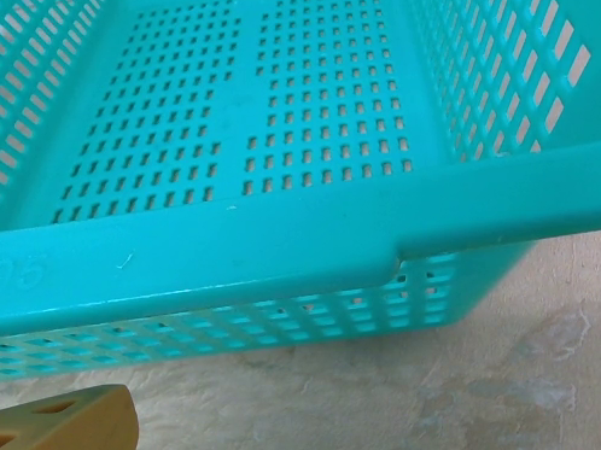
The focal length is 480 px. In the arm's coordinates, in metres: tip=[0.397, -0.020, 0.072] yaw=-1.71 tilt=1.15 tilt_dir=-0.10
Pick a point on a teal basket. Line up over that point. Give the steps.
Teal basket: pixel (252, 148)
Spot straight below the gripper: (372, 408)
Offset right in the picture ≈ -0.065 m
Offset up in the picture ≈ 0.147 m
Picture right, in the arm's axes = (cos(yaw), sin(yaw)) = (cos(-1.71), sin(-1.71)) = (-0.139, -0.990)
Picture up, in the arm's axes = (-sin(yaw), cos(yaw)) = (0.990, -0.139)
Move = offset right × picture right + offset up × picture up = -0.065 × (-0.139, -0.990) + 0.147 × (0.990, -0.139) = (0.155, 0.044) m
New position = tip + move = (0.397, -0.020) + (0.155, 0.044) = (0.552, 0.024) m
Distance to move = √(0.155² + 0.044²) = 0.161 m
Lined up to begin with (within 0.02 m)? 0.161 ≥ 0.02, so no
